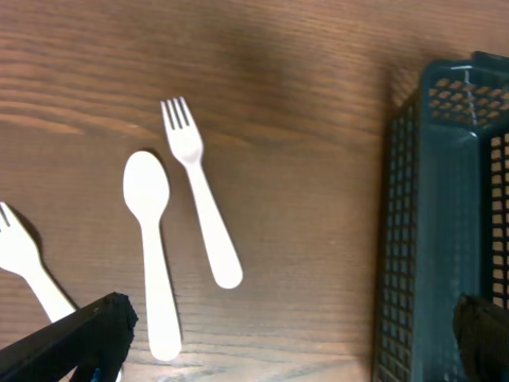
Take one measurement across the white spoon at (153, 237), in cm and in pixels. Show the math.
Actual size ≈ 16.1 cm
Edge pixels: (139, 152), (173, 356)
Apparent size = √((173 − 139)² + (356 − 152)²) = 207 px
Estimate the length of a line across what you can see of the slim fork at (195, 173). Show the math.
Actual size ≈ 16.3 cm
Edge pixels: (171, 100), (233, 286)
Apparent size = √((233 − 171)² + (286 − 100)²) = 196 px
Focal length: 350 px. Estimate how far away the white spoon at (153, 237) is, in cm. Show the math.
Depth = focal length × actual size ÷ apparent size = 350 × 16.1 ÷ 207 = 27.2 cm
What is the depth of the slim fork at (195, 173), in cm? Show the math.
Depth = focal length × actual size ÷ apparent size = 350 × 16.3 ÷ 196 = 29.1 cm
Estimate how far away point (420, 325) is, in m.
0.229
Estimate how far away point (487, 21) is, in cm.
37.4
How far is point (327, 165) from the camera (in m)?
0.313
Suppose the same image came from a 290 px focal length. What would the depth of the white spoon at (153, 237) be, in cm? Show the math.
Depth = focal length × actual size ÷ apparent size = 290 × 16.1 ÷ 207 = 22.6 cm
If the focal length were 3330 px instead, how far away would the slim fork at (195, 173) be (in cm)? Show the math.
Depth = focal length × actual size ÷ apparent size = 3330 × 16.3 ÷ 196 = 276.9 cm
